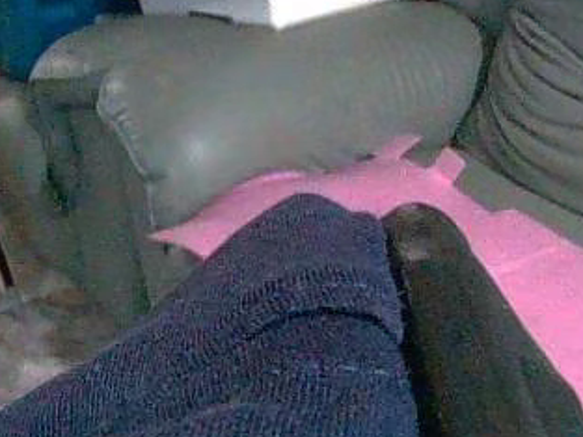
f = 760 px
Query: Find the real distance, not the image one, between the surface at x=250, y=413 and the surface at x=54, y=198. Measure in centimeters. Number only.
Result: 117.4
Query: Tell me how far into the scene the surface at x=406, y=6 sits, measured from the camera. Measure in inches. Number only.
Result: 44.8
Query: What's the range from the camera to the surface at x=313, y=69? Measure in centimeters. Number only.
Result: 96.6
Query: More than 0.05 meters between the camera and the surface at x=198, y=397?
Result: yes
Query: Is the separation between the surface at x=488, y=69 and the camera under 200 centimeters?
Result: yes
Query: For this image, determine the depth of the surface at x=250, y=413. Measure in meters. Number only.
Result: 0.064
